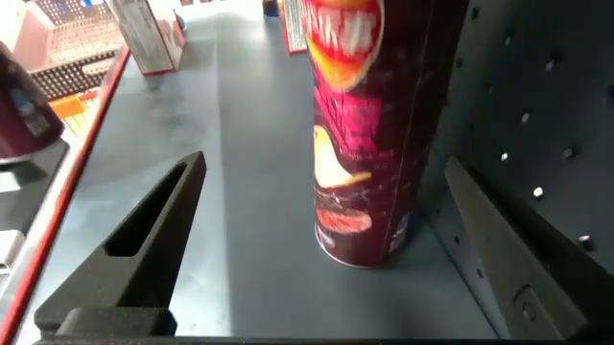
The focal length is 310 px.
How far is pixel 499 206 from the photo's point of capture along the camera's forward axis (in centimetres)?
9.2

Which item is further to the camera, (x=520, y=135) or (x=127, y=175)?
(x=127, y=175)

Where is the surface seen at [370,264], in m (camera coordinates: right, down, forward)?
(0.047, 0.065, 0.218)

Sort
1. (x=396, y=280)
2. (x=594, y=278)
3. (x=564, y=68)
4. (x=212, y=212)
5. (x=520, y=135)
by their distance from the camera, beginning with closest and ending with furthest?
(x=594, y=278) → (x=564, y=68) → (x=520, y=135) → (x=396, y=280) → (x=212, y=212)

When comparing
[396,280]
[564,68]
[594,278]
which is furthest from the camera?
[396,280]

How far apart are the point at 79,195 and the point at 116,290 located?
11.07 inches

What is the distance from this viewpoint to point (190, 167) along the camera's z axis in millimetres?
107

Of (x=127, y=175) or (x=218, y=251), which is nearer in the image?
(x=218, y=251)

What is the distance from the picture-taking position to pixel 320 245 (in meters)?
0.234

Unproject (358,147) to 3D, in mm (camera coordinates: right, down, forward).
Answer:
(24, -11, 138)

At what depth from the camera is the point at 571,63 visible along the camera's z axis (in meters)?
0.111

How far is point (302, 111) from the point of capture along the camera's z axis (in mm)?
361

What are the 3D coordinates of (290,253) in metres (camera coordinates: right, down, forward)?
(-0.010, 0.063, 0.238)

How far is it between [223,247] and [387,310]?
0.128 m

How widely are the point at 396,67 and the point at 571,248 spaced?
7.2 centimetres

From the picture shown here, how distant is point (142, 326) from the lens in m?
0.060

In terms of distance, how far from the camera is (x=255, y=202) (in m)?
0.272

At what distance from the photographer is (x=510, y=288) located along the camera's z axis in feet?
0.273

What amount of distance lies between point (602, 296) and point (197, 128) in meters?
0.347

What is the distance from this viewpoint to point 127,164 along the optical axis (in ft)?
1.039

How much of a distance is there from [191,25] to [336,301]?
529mm

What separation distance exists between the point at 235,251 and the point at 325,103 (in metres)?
0.154

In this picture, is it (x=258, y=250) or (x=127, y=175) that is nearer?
(x=258, y=250)
